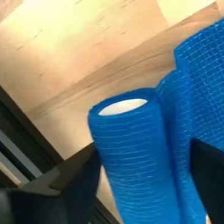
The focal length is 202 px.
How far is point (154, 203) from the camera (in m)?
0.10
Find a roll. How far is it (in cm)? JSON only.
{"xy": [129, 149], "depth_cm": 8.4}
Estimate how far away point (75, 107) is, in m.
0.11
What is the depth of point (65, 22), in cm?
9.2
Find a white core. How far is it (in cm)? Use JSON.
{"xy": [122, 107], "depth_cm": 8.5}
